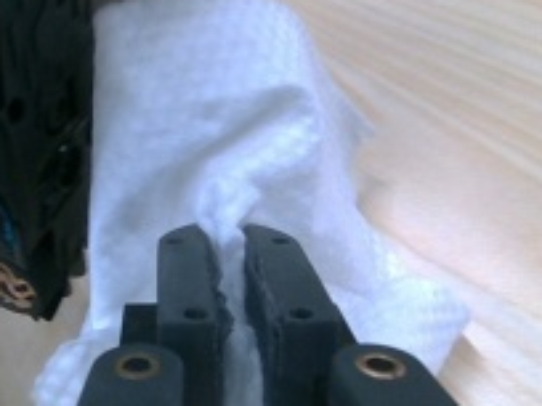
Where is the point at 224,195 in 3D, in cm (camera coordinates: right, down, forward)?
(-0.9, -0.1, 10.7)

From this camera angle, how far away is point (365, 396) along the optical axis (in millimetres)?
64

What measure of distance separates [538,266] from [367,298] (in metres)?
0.045

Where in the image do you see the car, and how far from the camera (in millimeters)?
(9,120), 92 millimeters

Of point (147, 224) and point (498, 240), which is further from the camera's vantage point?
point (498, 240)

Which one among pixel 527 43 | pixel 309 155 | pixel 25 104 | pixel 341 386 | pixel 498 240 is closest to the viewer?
pixel 341 386

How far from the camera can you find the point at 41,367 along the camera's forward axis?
170mm

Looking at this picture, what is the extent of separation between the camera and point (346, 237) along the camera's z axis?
132 millimetres

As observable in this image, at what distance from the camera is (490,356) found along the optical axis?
13.4cm

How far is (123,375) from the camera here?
64 millimetres

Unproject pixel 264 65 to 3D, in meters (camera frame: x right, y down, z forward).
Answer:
(-0.002, -0.026, 0.114)

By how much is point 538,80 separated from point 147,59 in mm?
128

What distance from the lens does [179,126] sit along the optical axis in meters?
0.107

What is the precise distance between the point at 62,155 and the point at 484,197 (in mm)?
110

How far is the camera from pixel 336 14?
0.801ft

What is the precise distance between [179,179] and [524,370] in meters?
0.084

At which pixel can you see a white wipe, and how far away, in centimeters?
(208,107), 10.8 centimeters

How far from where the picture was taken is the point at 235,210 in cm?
10.8

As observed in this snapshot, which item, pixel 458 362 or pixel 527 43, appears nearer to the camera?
pixel 458 362
